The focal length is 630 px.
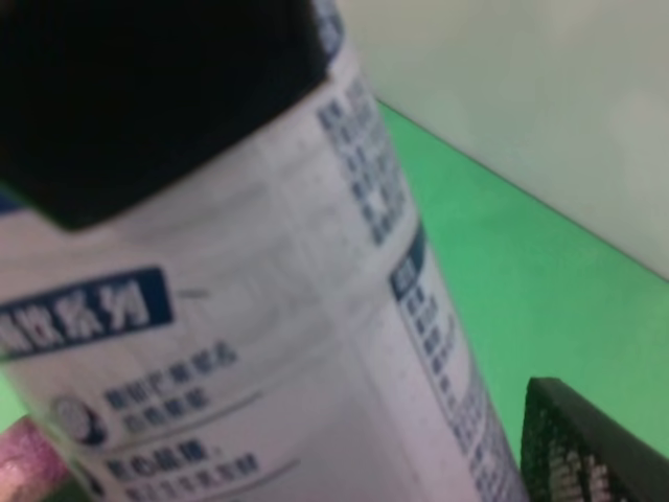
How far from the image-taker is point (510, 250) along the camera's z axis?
1.423 ft

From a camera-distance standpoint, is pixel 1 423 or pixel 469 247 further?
pixel 469 247

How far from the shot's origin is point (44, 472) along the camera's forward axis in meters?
0.255

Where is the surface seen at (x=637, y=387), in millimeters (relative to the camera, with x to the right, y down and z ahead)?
(183, 83, 393)

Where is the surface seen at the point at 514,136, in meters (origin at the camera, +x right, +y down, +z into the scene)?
(0.127, -0.082, 0.456)

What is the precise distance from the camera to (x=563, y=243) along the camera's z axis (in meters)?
0.448

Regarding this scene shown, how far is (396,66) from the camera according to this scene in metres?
0.500

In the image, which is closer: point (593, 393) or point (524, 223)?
point (593, 393)

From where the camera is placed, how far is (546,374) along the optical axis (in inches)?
15.12

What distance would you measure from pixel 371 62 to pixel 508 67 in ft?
0.404

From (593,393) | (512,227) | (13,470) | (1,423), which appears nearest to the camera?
(13,470)

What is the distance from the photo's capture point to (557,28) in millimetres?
402

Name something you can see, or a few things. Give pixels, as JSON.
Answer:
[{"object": "bottle", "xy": [261, 313]}]

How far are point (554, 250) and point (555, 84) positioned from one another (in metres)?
0.111

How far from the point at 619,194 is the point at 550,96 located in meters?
0.080

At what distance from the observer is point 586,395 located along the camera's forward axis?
38.2 centimetres

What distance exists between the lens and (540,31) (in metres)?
0.410

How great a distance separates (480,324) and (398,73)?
216 millimetres
